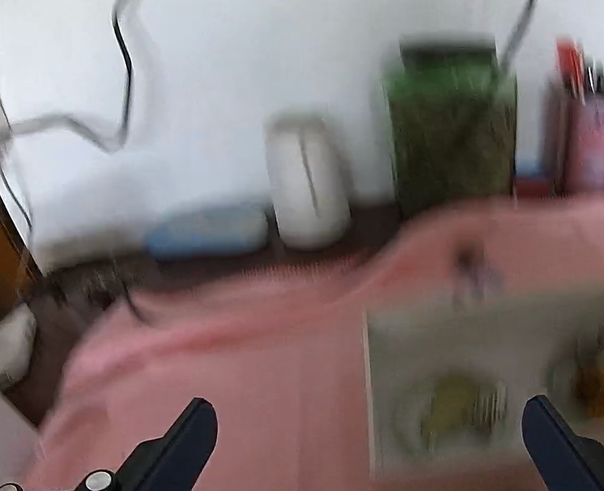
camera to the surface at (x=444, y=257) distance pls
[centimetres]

29.5 centimetres

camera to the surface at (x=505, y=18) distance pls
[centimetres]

29.4 centimetres

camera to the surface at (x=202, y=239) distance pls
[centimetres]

40.1 centimetres

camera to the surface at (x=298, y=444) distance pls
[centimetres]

19.4 centimetres

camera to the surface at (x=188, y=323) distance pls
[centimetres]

27.6 centimetres

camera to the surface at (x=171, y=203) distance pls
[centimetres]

44.1 centimetres

